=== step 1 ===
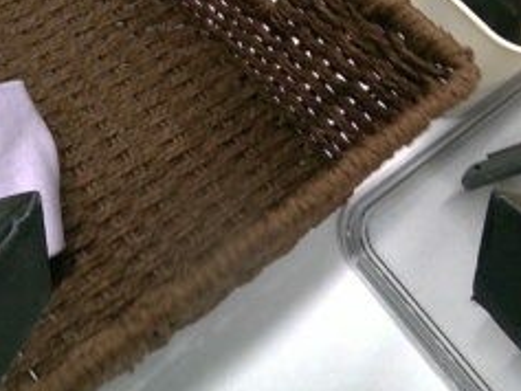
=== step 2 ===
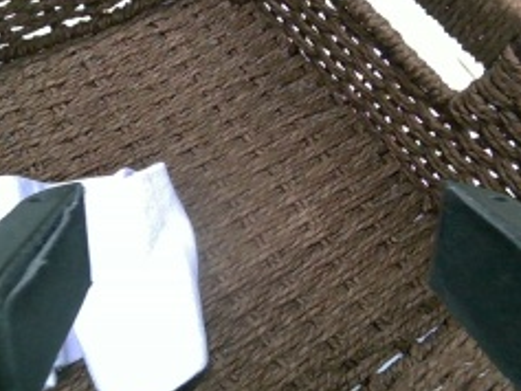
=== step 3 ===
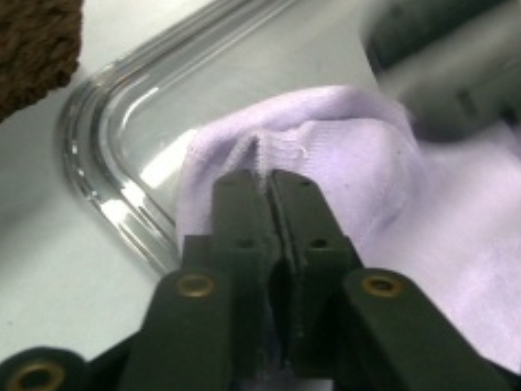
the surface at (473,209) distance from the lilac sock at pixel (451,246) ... 0.013 metres
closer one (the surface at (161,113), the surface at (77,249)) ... the surface at (77,249)
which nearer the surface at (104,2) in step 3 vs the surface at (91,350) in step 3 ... the surface at (91,350) in step 3
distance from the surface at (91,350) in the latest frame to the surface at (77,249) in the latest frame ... 0.025 metres
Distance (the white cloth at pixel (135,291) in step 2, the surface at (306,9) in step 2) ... 0.171 metres
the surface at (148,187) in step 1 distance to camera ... 0.252 metres
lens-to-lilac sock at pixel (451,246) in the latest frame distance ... 0.127 metres
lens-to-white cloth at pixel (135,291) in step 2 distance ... 0.185 metres
